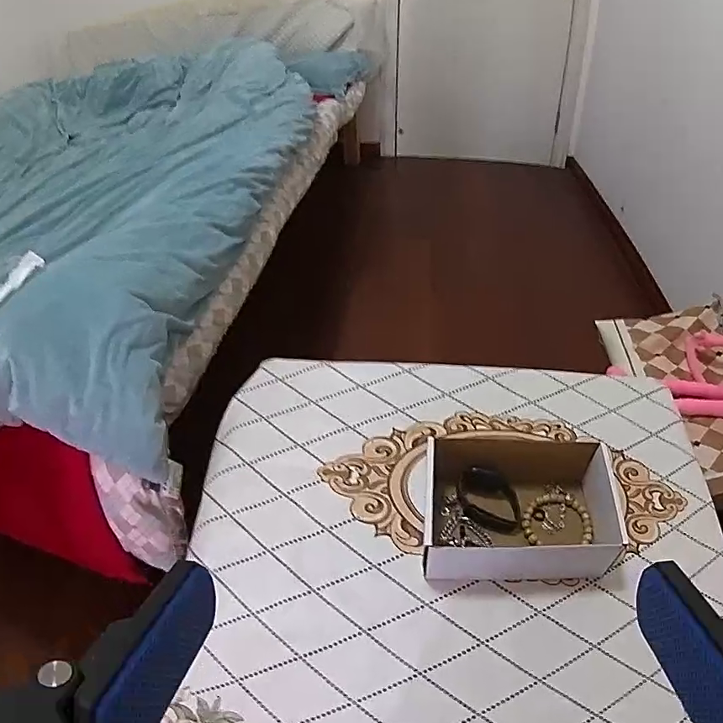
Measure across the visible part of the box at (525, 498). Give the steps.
Physical size: about 13.7 cm
Endpoints: (524, 579), (526, 439)
Size in the image = sqrt((526 - 524)^2 + (579 - 439)^2) = 140 px
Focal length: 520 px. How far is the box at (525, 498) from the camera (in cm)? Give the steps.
Distance = focal length * physical size / size in the image = 520 * 13.7 / 140 = 50.9 cm
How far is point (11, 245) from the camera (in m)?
0.71
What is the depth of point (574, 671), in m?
0.41
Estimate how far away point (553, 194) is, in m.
2.12
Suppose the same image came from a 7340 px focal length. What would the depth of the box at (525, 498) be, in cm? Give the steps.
Distance = focal length * physical size / size in the image = 7340 * 13.7 / 140 = 718.3 cm
